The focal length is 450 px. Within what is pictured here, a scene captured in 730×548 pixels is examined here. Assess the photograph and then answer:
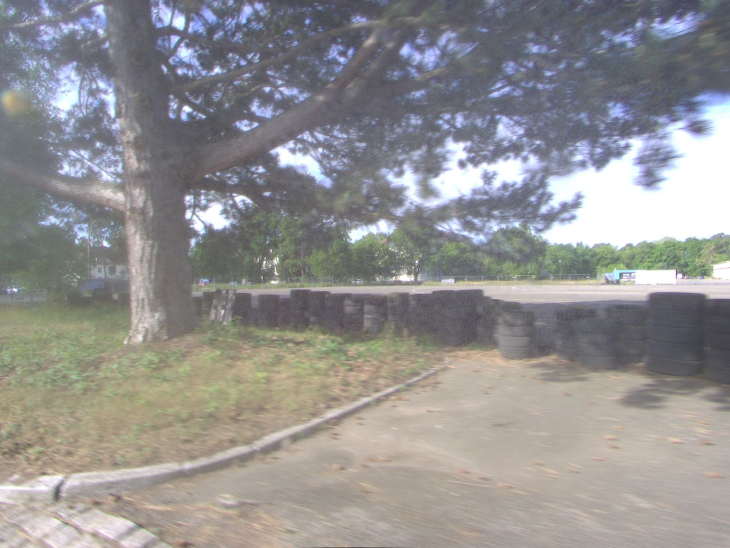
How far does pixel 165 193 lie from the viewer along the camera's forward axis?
22.8 ft

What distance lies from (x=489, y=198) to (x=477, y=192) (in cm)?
40

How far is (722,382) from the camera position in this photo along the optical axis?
6.11 meters

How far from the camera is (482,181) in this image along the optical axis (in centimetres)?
1087

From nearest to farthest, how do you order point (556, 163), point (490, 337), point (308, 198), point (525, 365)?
point (556, 163) → point (525, 365) → point (308, 198) → point (490, 337)

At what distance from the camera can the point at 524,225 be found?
962 cm

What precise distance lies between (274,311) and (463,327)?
6498 mm

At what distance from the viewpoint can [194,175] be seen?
292 inches

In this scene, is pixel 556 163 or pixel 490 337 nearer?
pixel 556 163

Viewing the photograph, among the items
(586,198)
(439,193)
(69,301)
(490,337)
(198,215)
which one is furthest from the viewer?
(69,301)

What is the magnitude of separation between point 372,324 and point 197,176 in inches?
173

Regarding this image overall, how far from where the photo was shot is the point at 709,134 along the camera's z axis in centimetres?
378

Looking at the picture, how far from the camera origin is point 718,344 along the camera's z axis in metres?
6.19

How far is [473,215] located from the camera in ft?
33.5

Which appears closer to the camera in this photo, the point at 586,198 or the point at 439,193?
the point at 439,193

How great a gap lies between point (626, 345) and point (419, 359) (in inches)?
129

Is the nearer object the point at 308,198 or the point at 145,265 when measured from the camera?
the point at 145,265

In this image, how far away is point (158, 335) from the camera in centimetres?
669

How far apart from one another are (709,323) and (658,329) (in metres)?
0.63

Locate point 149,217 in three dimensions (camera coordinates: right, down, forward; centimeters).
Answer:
(-332, -83, 683)

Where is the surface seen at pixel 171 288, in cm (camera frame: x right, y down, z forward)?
(-305, 23, 697)

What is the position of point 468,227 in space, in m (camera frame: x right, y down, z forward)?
(2.64, -1.13, 11.54)

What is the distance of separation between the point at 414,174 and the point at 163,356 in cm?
409
